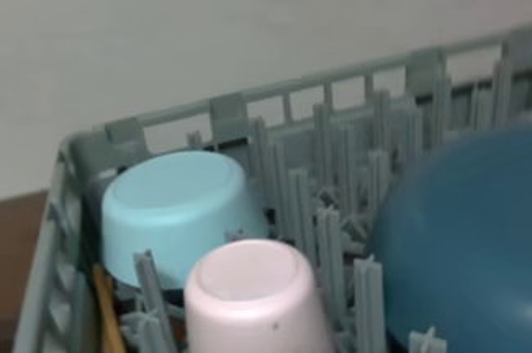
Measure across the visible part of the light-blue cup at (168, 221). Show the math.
Real span: about 10.4 cm
Endpoints: (103, 254), (245, 183)
Span in pixels = sqrt((245 - 103)^2 + (254 - 183)^2) = 159 px
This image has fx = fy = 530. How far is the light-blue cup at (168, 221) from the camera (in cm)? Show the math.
Distance from the camera = focal length * real span / span in pixels = 530 * 10.4 / 159 = 34.7 cm
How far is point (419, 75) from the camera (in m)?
0.485
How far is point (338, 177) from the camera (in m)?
0.476
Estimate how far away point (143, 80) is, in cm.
58.6
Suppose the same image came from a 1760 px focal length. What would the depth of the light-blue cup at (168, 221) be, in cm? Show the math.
Distance from the camera = focal length * real span / span in pixels = 1760 * 10.4 / 159 = 115.1 cm
